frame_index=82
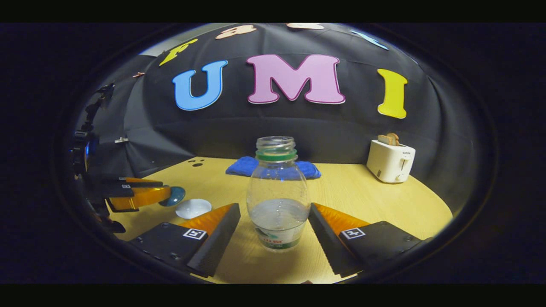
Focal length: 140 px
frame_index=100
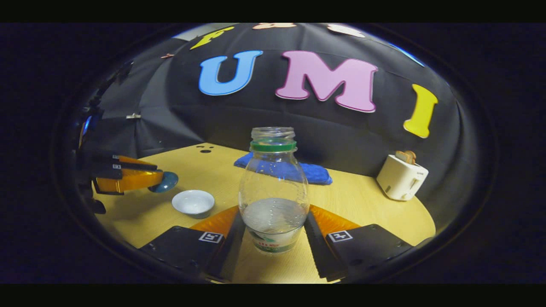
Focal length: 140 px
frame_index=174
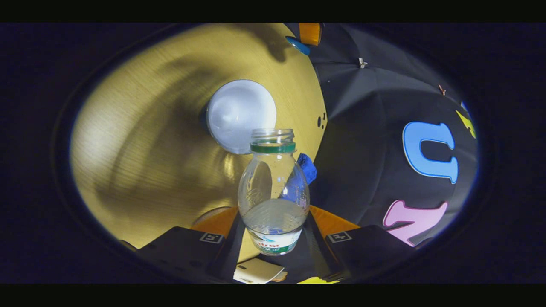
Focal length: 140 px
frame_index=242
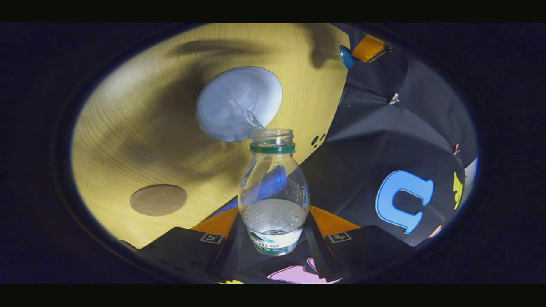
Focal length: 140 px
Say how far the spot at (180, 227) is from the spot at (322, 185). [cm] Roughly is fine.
51
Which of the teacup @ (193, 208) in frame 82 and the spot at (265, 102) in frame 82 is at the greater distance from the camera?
spot at (265, 102) in frame 82
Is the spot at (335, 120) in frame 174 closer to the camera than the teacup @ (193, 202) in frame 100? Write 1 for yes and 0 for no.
0
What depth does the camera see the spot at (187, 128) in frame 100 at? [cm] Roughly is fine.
61
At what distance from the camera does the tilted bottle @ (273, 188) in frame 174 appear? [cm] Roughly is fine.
9
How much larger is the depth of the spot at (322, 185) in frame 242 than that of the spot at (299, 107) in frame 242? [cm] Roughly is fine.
23
